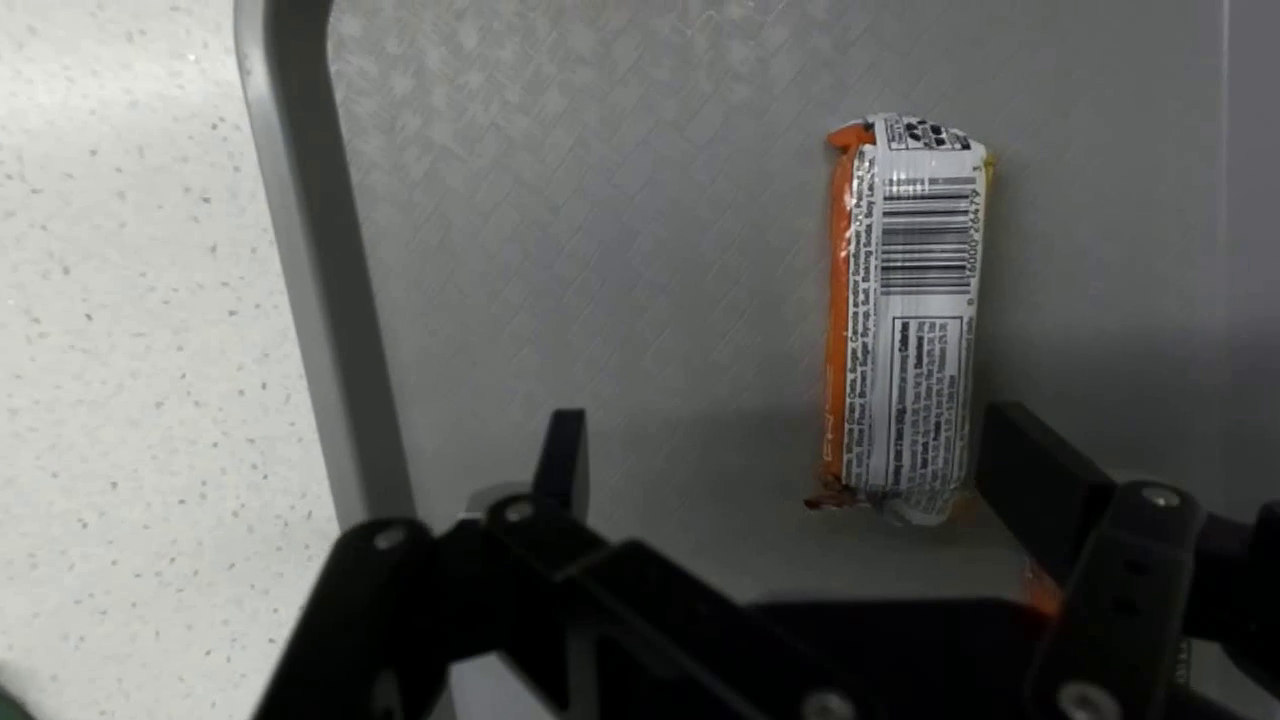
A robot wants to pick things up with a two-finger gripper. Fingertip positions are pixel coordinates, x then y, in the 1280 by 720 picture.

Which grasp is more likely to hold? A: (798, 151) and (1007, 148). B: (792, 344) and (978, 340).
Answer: B

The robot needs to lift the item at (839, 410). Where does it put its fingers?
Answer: [[787, 332], [986, 339]]

